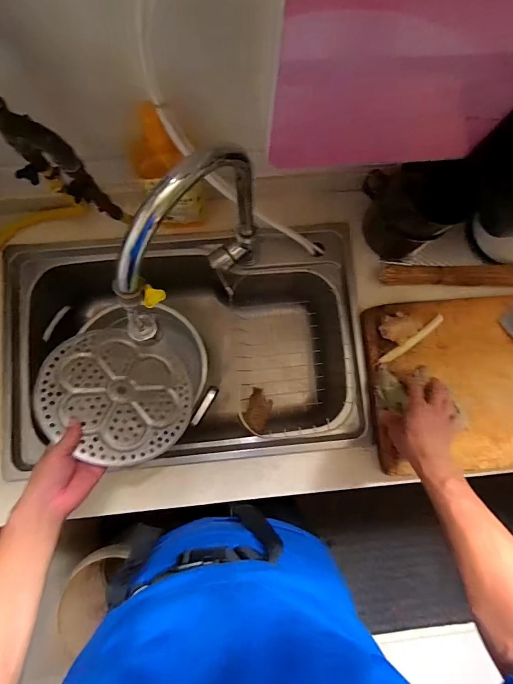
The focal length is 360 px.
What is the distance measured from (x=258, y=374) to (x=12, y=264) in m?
0.546

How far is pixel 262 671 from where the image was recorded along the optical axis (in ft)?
0.817

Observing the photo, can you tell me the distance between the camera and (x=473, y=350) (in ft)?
2.214

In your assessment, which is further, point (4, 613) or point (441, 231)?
point (441, 231)

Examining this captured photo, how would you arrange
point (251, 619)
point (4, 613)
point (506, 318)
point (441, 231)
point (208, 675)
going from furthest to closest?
1. point (506, 318)
2. point (441, 231)
3. point (4, 613)
4. point (251, 619)
5. point (208, 675)

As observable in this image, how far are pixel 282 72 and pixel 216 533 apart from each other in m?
0.743

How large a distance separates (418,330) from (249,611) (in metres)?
0.526

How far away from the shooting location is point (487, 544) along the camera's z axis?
40.9cm

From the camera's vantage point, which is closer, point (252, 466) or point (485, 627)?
point (485, 627)

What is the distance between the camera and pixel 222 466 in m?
0.698

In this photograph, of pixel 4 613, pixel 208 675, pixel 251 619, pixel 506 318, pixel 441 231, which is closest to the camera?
pixel 208 675

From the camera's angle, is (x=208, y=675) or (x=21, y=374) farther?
(x=21, y=374)

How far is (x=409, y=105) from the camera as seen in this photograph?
0.625 meters

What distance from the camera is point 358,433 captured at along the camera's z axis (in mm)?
677

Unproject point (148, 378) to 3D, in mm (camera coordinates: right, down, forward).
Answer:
(-192, 65, 648)

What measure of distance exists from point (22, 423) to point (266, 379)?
0.499 m

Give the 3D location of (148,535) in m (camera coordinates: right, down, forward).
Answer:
(-0.141, 0.253, 0.476)

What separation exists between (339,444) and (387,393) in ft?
0.430

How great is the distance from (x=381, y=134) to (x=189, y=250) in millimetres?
415

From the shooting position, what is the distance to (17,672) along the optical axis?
1.163 feet

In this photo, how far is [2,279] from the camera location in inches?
26.89

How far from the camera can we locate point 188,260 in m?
0.766

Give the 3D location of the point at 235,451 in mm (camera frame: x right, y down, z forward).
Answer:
(-40, 209, 693)
